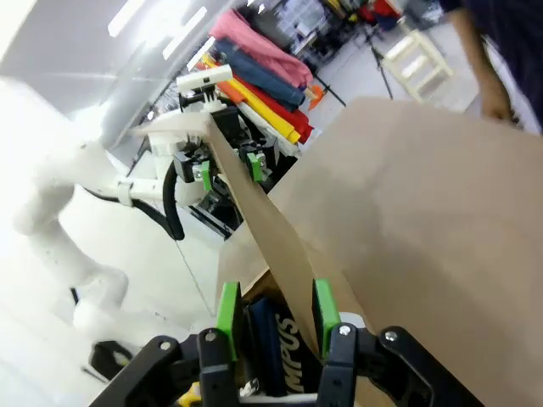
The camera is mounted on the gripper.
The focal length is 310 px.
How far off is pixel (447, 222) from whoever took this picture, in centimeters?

Roughly 29.8 cm.

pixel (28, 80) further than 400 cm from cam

nope

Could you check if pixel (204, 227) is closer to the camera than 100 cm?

nope

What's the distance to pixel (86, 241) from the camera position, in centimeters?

It's 152.3 cm away.

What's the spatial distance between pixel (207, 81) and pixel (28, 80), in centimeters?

I'd say 248.4 cm.

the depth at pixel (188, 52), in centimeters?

That's 545.1 cm.

